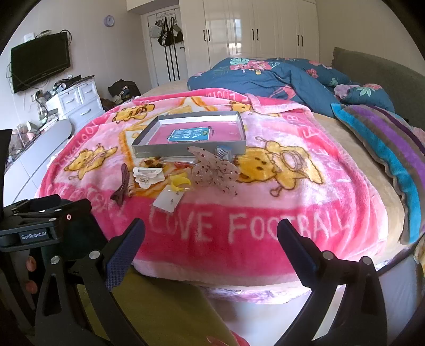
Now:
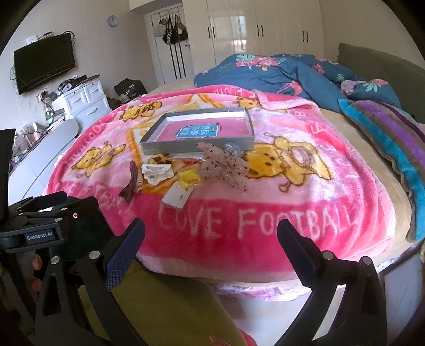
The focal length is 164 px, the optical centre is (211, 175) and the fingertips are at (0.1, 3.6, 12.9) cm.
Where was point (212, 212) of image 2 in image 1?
[203, 217]
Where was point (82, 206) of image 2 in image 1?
[76, 207]
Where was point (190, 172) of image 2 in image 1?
[181, 176]
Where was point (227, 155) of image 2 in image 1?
[218, 160]
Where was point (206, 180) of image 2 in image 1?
[197, 184]
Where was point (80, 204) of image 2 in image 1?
[73, 206]
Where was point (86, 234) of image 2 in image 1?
[79, 235]
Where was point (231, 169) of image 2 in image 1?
[222, 174]
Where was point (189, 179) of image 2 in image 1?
[180, 183]
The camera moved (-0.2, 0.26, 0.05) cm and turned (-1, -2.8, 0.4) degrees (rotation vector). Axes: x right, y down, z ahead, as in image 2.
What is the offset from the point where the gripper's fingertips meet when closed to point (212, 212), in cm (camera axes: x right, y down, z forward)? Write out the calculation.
Same point in image 1: (203, 217)
Lens distortion: small
Without the rotation = (203, 217) rotated by (1, 2.8, -0.4) degrees = (211, 214)
Disparity in y = 214 - 212 = 2 px, too small to triangulate
Estimated depth ≈ 26.8 cm
Right of the camera ≈ 0.2 cm
Down from the camera ≈ 6.3 cm
Offset = (right, down, depth) - fingertips = (0.2, 6.3, 26.8) - (0.1, 3.6, 12.9) = (0.1, 2.7, 13.9) cm
Between the fingers? no
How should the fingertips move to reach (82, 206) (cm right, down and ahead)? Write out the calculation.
Same point in image 1: (76, 207)
Lens distortion: too large to triangulate
Estimated depth ≈ 12.3 cm
Right of the camera ≈ -12.8 cm
Down from the camera ≈ 3.1 cm
Offset = (right, down, depth) - fingertips = (-12.8, 3.1, 12.3) - (0.1, 3.6, 12.9) = (-12.9, -0.5, -0.6) cm
Between the fingers? no
